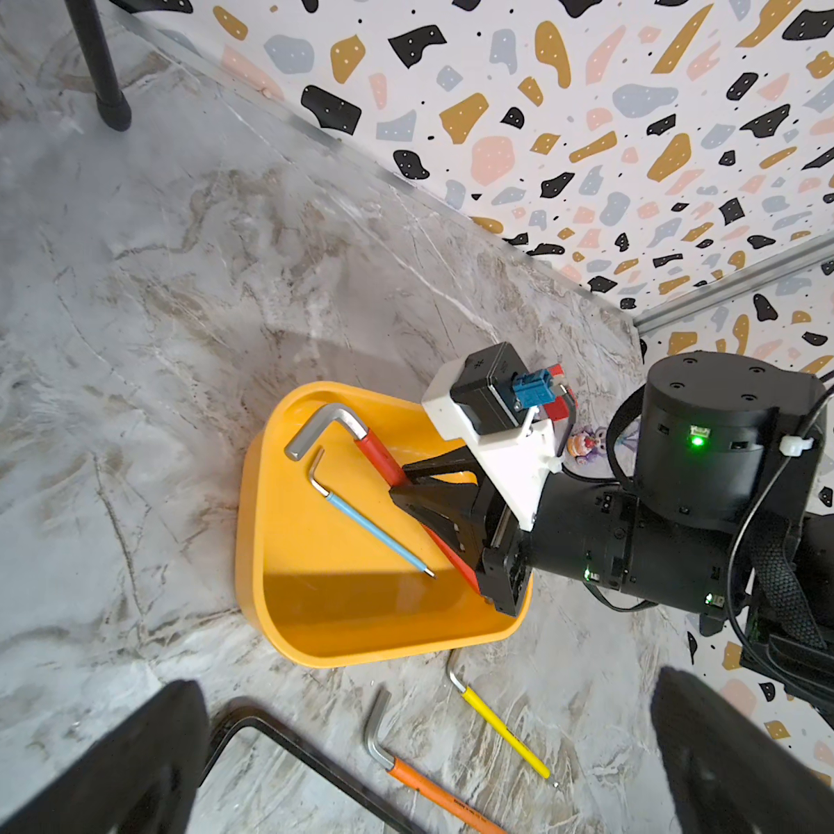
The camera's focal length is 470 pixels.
Question: Estimate the straight-line distance from the gripper tips to the blue-sleeved key at pixel x=368, y=524.
a. 18.1 centimetres
b. 27.6 centimetres
Answer: b. 27.6 centimetres

